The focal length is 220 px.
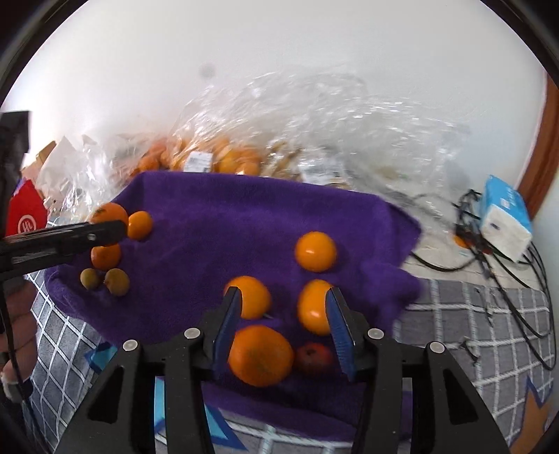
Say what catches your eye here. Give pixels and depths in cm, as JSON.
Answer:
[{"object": "orange", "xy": [249, 297], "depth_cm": 14.7}]

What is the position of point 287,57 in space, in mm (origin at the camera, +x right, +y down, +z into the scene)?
(5, -274, 241)

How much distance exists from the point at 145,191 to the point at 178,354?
0.273m

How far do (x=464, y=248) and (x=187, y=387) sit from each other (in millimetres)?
301

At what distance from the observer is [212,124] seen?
0.292 metres

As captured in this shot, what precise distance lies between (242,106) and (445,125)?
0.911 ft

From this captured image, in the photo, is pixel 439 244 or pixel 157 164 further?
pixel 157 164

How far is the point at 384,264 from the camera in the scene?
14.7cm

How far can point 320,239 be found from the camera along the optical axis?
0.172m

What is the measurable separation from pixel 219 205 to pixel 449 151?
31.1 cm

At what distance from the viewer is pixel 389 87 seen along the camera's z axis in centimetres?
23.8

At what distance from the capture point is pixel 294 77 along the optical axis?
0.836 ft

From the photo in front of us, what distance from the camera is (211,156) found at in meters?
0.274

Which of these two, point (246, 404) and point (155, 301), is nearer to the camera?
point (246, 404)

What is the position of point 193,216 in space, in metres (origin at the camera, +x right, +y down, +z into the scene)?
(-0.106, -0.025, 0.235)

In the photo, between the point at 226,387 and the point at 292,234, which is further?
the point at 292,234

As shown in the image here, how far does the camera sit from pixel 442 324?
13.9 centimetres

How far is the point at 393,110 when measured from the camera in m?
0.204
